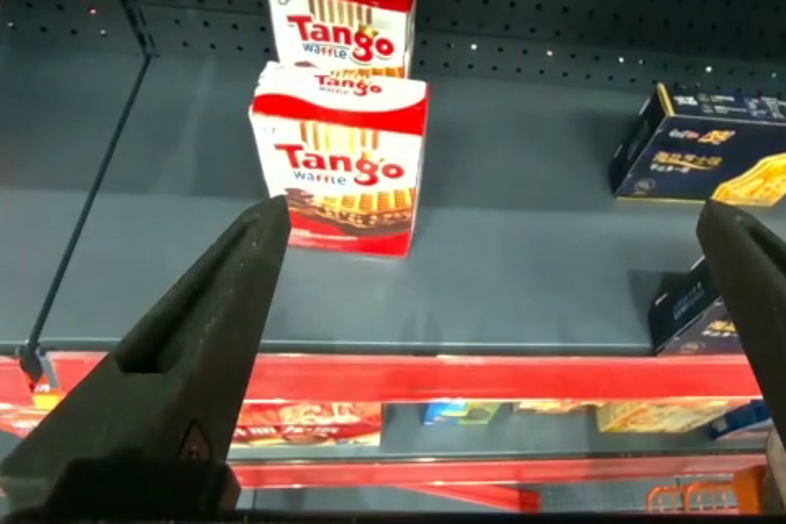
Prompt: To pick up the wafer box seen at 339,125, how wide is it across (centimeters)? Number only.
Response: 10.0

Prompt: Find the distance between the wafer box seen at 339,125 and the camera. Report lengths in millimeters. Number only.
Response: 313

